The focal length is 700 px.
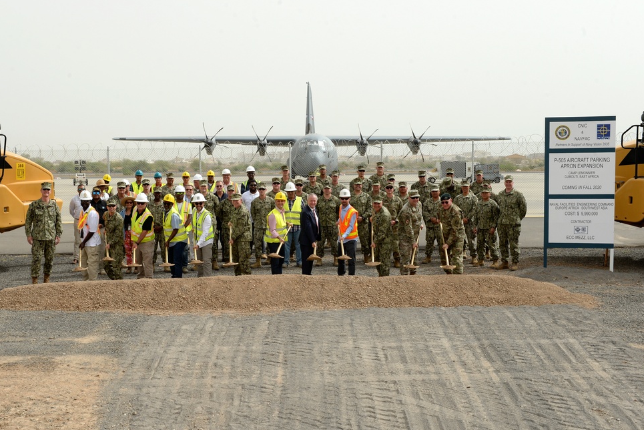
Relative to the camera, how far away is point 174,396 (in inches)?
281

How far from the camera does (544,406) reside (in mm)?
6908

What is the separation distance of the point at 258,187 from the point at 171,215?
2.79 meters

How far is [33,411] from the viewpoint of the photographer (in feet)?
22.3

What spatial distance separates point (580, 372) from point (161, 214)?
29.8ft

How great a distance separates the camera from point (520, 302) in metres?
10.9

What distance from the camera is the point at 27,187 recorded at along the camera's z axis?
16.2 metres

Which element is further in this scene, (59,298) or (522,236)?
(522,236)

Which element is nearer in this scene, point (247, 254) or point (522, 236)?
point (247, 254)

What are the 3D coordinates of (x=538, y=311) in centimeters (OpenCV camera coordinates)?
(323, 144, 1043)

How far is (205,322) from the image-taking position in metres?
10.0

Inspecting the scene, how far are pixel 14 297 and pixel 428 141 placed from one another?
94.4 feet

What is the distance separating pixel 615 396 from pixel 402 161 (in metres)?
53.9

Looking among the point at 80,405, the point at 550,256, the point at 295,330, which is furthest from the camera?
the point at 550,256

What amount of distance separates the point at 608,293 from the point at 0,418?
9721 millimetres

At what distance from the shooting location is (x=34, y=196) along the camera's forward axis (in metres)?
16.4

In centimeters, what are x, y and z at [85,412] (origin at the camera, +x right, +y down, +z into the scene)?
(-230, 192, 678)

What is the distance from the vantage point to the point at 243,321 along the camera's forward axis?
33.0 ft

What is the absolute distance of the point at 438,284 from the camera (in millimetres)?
11285

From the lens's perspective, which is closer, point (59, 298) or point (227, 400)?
point (227, 400)

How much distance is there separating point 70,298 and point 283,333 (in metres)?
3.85

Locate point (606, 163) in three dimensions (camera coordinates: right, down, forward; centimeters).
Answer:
(586, -106, 1444)

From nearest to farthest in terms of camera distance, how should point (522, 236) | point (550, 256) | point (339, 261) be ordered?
1. point (339, 261)
2. point (550, 256)
3. point (522, 236)
